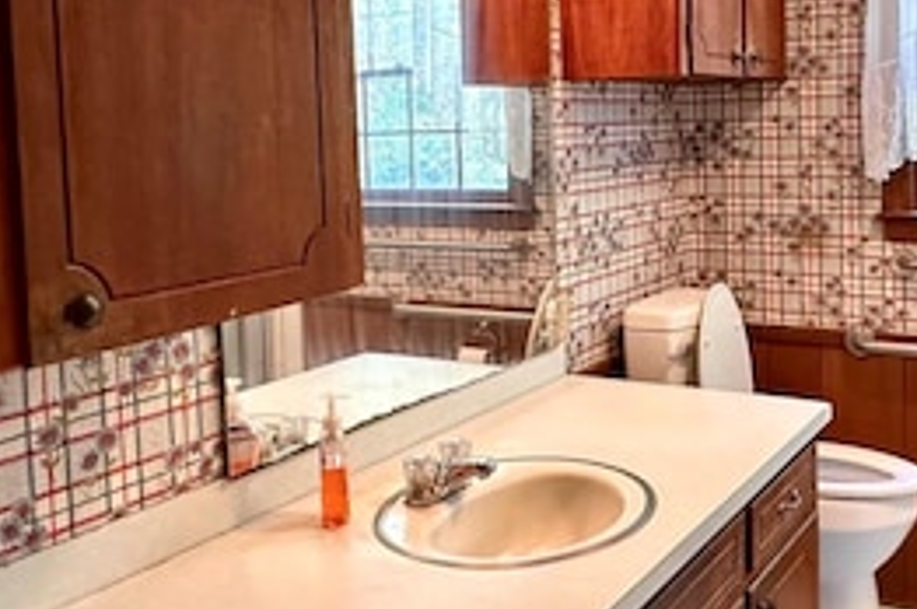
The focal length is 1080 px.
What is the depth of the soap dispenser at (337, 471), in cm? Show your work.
Edges: (331, 395), (336, 529)
True size ≈ 19.6 cm
Size in the image = √((336 - 331)² + (529 - 395)²) = 134 px
Distance from the camera = focal length · true size / size in the image = 1080 · 19.6 / 134 = 158.0 cm
